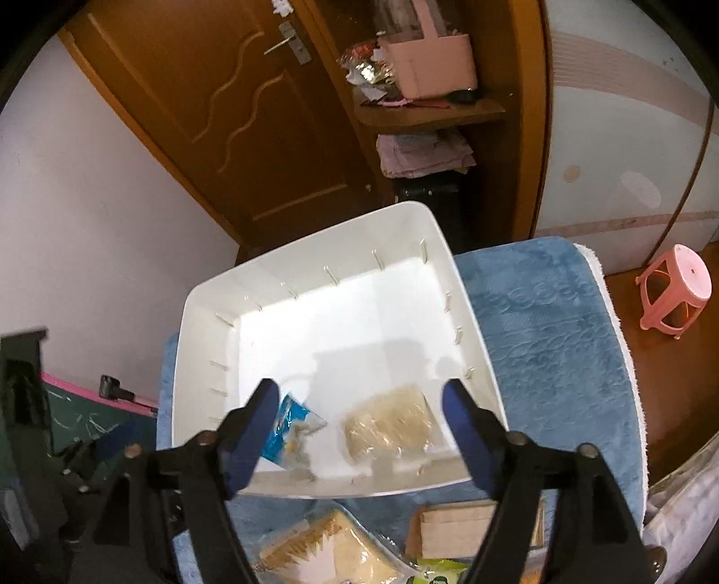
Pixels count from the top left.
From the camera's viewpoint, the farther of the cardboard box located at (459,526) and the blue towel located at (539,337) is the blue towel.
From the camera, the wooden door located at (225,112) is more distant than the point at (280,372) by 18.6 inches.
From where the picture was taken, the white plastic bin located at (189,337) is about 11.6 inches away.
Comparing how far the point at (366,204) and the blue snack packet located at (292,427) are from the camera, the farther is the point at (366,204).
